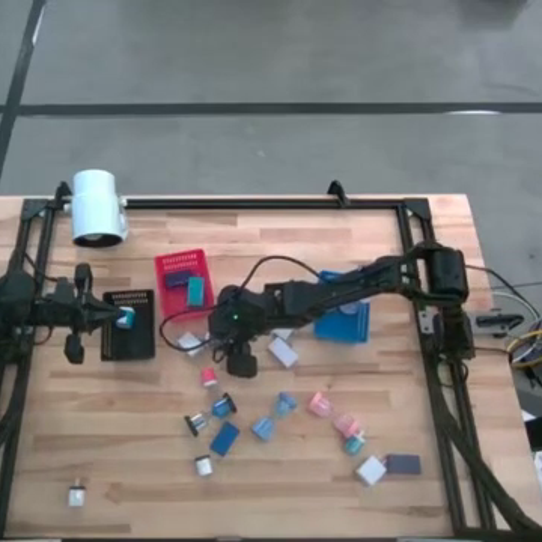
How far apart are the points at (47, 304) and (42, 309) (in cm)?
1.1
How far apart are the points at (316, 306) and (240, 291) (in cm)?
13.4
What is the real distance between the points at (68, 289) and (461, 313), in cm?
66.7
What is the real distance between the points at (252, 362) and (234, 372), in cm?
4.6
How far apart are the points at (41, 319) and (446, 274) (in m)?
0.679
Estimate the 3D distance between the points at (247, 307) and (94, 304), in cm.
28.7
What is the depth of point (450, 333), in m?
0.878
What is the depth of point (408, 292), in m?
0.711
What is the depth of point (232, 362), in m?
0.928
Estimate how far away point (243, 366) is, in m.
0.930
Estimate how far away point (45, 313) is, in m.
0.862
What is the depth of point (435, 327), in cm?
90.7
